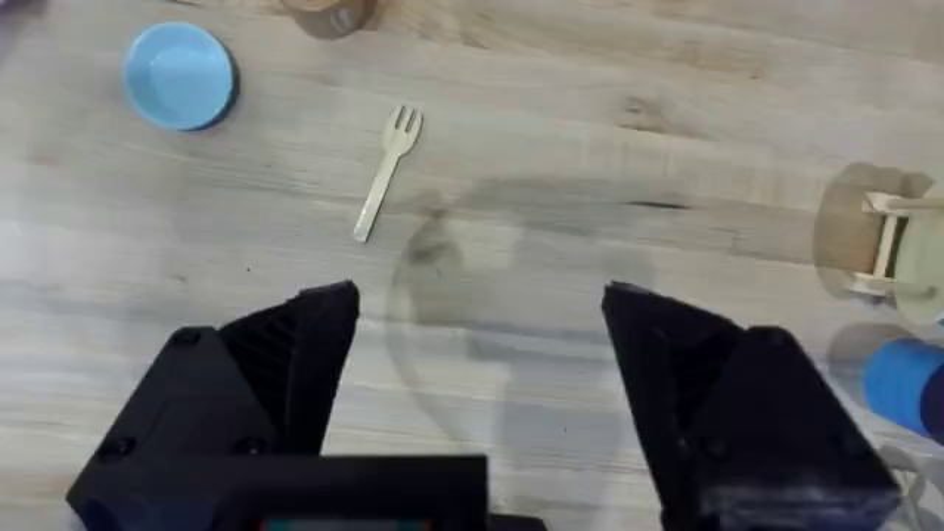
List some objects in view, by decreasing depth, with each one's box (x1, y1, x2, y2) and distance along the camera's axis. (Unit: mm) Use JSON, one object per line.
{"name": "blue cup", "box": [863, 339, 944, 444], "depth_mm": 434}
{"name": "wooden fork", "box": [353, 105, 423, 243], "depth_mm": 426}
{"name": "blue bowl", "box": [124, 22, 235, 130], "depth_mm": 411}

